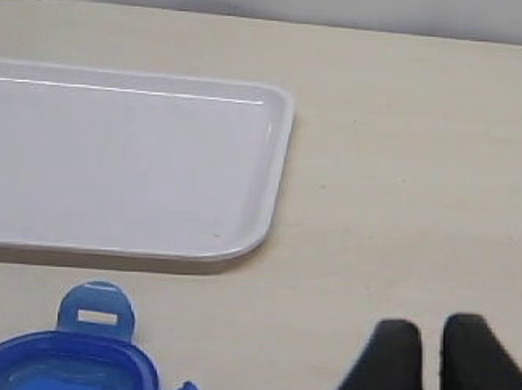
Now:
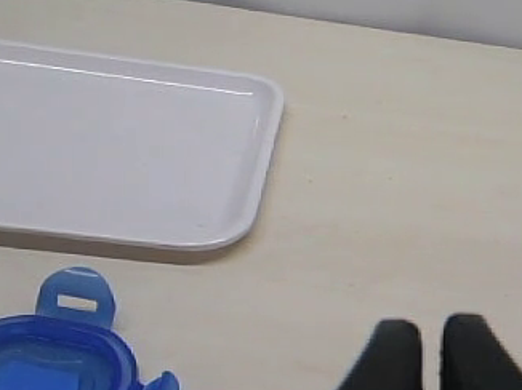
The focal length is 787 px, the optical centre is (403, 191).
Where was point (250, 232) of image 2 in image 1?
[265, 240]
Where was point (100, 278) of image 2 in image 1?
[118, 292]
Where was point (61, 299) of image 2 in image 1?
[81, 314]
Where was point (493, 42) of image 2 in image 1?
[501, 40]
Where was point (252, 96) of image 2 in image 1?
[262, 105]
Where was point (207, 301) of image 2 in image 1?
[225, 310]
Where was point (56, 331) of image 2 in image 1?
[78, 346]
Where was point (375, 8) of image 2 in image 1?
[382, 12]
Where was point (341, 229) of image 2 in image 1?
[356, 233]
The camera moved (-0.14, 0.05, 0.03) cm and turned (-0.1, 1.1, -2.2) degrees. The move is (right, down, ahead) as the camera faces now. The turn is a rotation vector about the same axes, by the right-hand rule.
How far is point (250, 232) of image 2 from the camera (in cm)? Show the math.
Same point in image 1: (265, 240)
Lens distortion: small
With the camera's turn undone = (265, 240) rotated by (0.1, -1.1, 2.2) degrees = (248, 233)
Shift in x = 248 − 250 = -2 px, too small to triangulate
Estimated depth ≈ 44.3 cm
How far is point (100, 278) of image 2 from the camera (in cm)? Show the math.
Same point in image 1: (118, 292)
Lens distortion: small
With the camera's turn undone = (118, 292) rotated by (0.1, -1.1, 2.2) degrees = (97, 280)
Shift in x = 97 − 100 = -3 px, too small to triangulate
Estimated depth ≈ 35.7 cm
